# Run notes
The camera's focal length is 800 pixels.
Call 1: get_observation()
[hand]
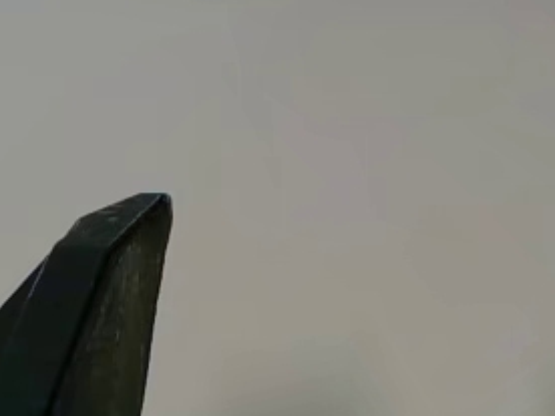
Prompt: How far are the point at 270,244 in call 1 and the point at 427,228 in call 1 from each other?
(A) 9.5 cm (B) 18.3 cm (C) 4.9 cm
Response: C

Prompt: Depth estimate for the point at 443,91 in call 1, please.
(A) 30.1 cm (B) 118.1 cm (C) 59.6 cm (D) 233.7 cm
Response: A

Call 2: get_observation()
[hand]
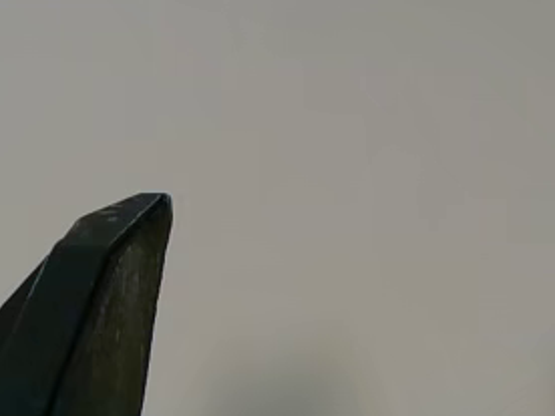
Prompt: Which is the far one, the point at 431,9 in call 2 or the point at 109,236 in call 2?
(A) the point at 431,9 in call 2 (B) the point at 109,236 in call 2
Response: A

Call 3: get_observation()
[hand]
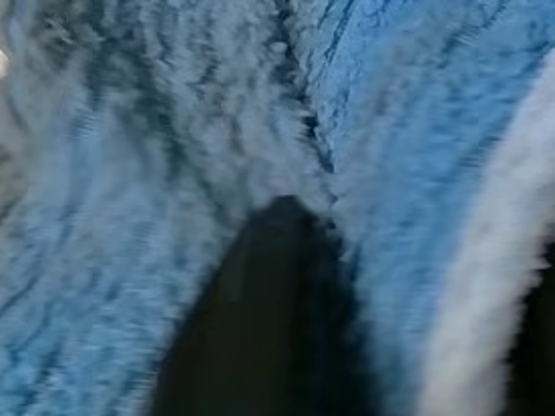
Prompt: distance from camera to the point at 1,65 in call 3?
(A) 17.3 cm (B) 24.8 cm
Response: A

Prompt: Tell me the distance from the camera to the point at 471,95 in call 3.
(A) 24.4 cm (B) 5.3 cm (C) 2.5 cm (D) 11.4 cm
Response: D

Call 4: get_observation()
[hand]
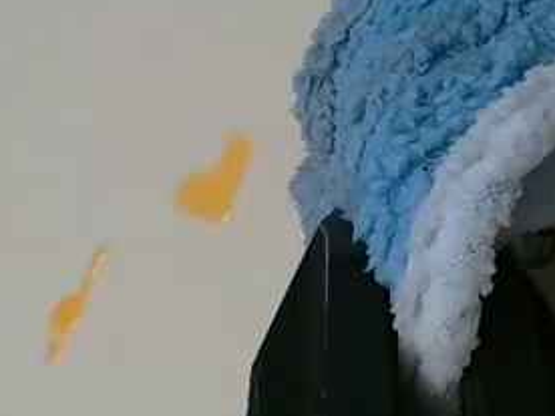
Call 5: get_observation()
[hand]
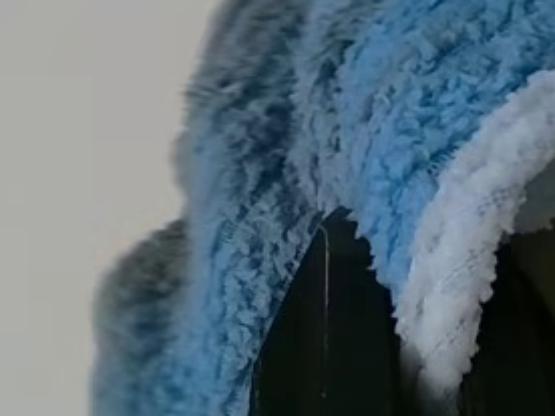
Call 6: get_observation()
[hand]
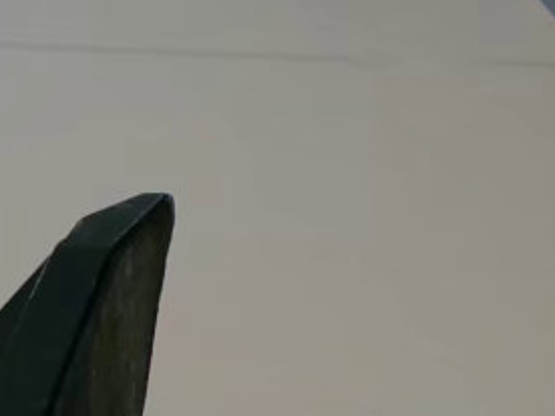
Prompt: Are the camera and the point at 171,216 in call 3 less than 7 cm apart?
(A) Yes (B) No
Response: B

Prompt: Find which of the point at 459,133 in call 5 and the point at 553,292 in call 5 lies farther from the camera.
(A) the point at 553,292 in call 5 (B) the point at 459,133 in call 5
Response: A

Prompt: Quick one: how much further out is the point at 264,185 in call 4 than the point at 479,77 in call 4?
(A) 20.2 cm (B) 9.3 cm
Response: A

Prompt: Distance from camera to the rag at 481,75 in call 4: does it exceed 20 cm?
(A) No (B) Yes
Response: A

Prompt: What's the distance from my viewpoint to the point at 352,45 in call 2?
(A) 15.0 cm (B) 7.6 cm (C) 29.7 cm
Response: C

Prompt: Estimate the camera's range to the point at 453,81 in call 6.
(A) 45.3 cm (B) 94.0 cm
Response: A

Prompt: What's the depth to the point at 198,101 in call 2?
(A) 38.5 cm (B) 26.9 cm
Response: B

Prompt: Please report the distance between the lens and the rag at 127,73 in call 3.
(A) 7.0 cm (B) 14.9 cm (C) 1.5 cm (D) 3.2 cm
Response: B

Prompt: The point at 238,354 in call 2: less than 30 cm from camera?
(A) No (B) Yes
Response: B

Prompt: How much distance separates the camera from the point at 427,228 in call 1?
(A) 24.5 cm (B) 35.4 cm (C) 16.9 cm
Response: A

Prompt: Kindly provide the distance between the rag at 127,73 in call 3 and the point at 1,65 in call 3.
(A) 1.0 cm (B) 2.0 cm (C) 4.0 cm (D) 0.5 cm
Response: C

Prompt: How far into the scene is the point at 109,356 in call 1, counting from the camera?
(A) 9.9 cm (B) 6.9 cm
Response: A

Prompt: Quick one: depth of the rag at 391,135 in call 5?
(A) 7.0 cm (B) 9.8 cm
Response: B

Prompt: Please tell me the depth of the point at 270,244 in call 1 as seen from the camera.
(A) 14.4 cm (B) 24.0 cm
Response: B

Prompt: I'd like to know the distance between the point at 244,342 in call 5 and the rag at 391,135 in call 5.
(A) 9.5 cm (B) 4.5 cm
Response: B

